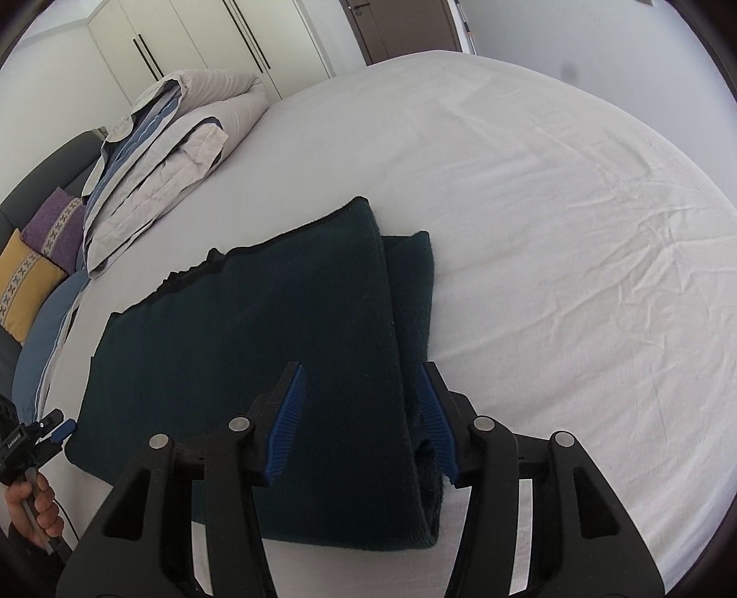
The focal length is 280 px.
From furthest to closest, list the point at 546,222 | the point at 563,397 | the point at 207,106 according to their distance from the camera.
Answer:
the point at 207,106
the point at 546,222
the point at 563,397

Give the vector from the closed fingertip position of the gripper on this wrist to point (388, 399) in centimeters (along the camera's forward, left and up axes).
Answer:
(1.0, -1.3, -1.4)

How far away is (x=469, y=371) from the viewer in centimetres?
14.3

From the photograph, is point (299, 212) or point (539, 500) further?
point (299, 212)

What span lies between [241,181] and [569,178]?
48.5 centimetres

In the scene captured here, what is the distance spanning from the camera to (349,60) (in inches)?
59.46

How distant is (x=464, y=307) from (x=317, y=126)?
1.653 feet

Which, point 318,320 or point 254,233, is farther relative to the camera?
point 254,233

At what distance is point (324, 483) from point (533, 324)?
0.471 ft

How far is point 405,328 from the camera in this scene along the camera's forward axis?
163mm

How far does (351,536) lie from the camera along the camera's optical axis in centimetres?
10.5

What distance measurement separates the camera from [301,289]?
8.26 inches

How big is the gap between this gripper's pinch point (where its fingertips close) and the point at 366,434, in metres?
0.032

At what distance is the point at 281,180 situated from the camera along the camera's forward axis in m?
0.376

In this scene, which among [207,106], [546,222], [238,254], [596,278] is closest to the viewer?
[596,278]

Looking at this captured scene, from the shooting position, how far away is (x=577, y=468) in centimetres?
5.0

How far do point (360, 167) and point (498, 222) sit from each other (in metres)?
0.189

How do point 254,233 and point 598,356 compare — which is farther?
point 254,233

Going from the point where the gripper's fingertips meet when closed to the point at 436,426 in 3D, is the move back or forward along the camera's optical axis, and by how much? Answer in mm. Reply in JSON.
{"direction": "back", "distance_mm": 45}

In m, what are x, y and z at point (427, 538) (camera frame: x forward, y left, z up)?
(0.093, -0.030, -0.108)

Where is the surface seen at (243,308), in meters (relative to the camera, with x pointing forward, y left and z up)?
(0.227, 0.099, -0.007)

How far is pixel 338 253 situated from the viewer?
218mm

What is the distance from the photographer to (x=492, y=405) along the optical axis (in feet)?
0.417

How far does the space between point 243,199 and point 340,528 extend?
0.423 metres

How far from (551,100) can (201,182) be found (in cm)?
73.1

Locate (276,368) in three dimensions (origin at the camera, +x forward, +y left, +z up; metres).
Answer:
(0.179, 0.056, -0.045)

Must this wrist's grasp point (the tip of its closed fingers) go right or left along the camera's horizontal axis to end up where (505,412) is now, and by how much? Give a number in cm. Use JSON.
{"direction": "right", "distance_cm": 7.1}
